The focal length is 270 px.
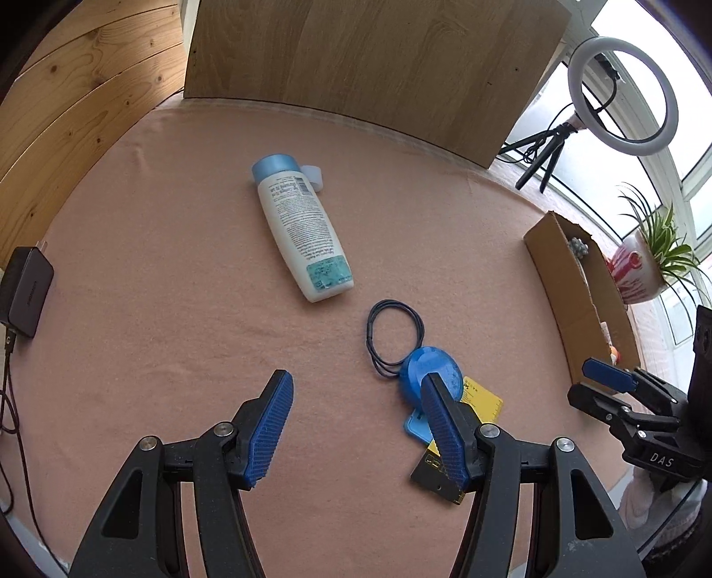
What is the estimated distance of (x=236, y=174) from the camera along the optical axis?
8.88 inches

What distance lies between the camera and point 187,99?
27.4 cm

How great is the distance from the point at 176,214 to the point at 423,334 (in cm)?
22.6

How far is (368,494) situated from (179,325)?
16.3cm

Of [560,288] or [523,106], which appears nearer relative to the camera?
[560,288]

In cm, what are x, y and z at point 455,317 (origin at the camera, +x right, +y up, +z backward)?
(8.5, -1.3, -22.7)

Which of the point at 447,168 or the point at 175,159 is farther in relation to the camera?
the point at 447,168

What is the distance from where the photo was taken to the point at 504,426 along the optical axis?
193 mm

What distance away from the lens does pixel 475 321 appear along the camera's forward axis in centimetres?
23.4

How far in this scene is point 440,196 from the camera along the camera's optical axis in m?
0.311

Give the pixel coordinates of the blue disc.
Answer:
(430, 369)

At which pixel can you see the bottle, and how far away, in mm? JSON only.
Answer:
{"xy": [303, 231], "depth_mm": 186}

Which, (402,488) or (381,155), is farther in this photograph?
(381,155)

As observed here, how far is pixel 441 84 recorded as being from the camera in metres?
0.303

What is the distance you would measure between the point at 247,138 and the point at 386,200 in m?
0.178

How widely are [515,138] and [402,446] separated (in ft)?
2.249

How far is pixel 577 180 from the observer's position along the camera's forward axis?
55.3 cm

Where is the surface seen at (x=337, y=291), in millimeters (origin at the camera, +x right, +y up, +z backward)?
(-13, 7, -189)

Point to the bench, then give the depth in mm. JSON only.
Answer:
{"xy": [178, 311], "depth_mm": 155}

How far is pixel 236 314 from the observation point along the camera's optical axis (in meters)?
0.169
